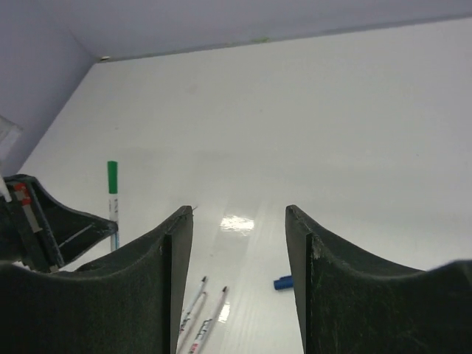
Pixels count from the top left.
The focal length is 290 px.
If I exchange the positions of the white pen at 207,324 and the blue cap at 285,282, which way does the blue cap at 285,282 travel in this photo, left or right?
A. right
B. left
B. left

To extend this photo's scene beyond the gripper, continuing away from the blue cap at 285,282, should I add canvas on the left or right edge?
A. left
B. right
A. left

